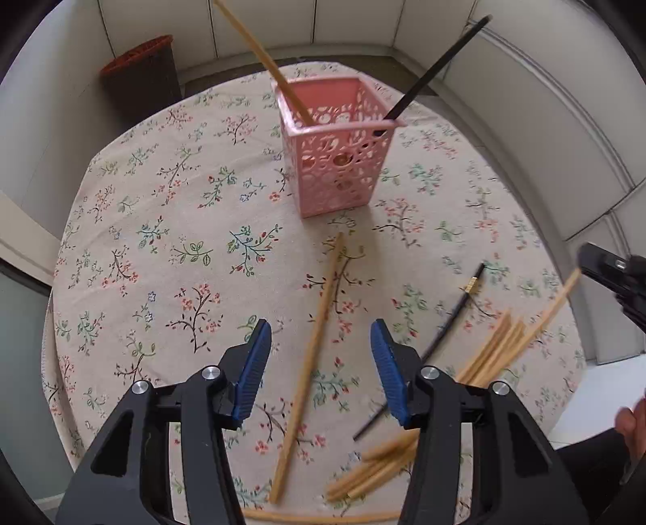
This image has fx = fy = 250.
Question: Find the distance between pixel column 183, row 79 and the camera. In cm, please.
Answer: Maybe 70 centimeters.

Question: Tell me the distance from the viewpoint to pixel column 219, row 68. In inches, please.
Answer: I'd estimate 29 inches.

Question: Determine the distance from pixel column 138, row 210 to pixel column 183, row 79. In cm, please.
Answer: About 94 centimeters, straight-line.

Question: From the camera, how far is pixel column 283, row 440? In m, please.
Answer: It's 0.15 meters away.

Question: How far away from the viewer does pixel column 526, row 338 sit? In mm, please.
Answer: Roughly 194 millimeters.

